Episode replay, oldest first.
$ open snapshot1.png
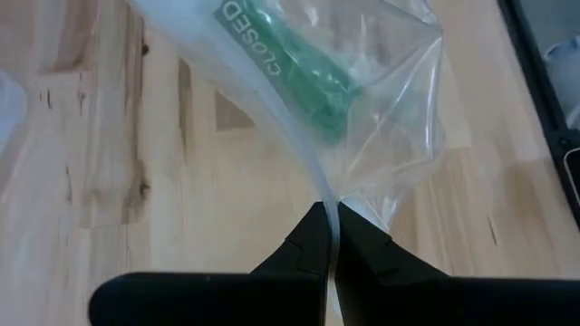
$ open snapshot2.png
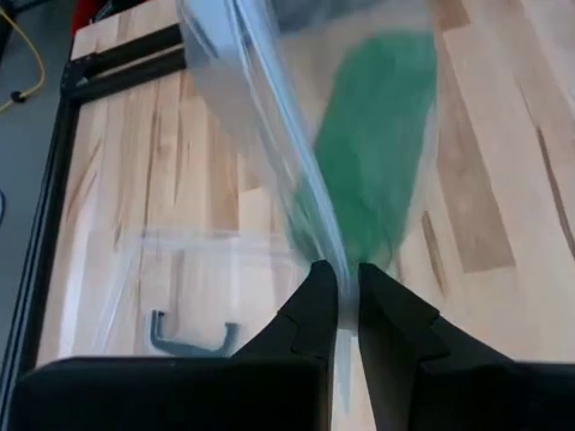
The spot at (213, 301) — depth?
42.3 centimeters
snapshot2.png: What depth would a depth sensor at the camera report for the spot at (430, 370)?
5.4 centimeters
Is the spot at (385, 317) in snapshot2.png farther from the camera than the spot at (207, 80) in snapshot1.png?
no
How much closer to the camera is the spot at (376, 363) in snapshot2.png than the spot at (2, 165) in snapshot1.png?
11.1 centimeters
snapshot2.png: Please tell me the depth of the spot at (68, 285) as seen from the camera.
50.5 centimeters
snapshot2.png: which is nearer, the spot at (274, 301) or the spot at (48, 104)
the spot at (274, 301)
